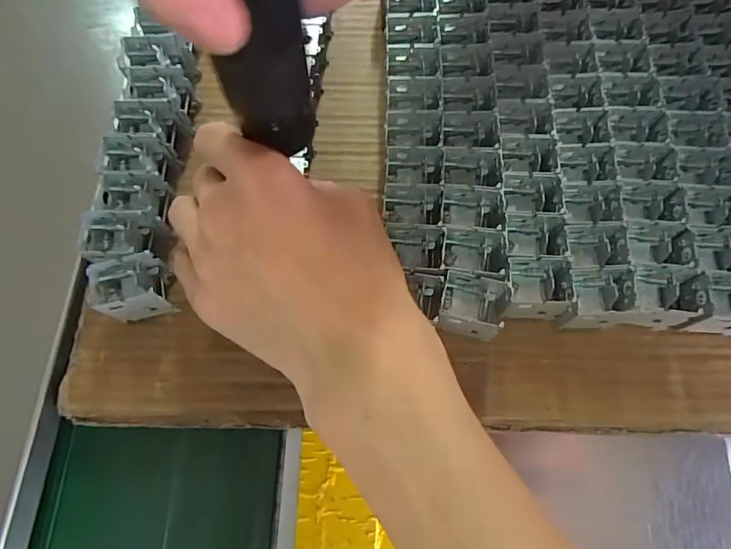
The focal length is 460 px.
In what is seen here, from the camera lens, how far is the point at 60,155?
40.1 centimetres

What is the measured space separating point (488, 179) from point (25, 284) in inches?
15.67

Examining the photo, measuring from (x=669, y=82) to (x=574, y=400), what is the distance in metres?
0.185

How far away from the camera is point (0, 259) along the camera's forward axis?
393 mm

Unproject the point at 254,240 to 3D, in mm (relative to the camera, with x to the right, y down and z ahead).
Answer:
(-42, -13, 174)

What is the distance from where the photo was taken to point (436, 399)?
0.150m

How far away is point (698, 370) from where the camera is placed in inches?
8.90

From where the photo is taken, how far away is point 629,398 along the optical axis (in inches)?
8.78

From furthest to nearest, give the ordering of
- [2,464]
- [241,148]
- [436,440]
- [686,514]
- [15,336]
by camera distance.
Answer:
[15,336] → [2,464] → [686,514] → [241,148] → [436,440]

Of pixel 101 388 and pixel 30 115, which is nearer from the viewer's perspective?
pixel 101 388

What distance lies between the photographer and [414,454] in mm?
149

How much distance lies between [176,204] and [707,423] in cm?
27.6

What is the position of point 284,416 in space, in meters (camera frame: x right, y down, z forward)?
(-0.040, 0.071, 0.226)

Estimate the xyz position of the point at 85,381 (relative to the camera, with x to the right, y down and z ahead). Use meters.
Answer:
(-0.141, 0.054, 0.232)

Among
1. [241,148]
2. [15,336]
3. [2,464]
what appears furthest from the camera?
[15,336]

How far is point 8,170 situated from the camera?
0.386 meters

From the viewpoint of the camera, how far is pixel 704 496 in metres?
0.215

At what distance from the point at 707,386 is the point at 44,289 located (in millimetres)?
495

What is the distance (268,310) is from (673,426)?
7.98 inches

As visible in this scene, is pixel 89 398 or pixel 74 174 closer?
pixel 89 398

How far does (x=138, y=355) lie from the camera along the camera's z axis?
0.239 m

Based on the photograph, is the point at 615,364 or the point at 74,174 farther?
the point at 74,174

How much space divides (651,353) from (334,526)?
7.17 inches
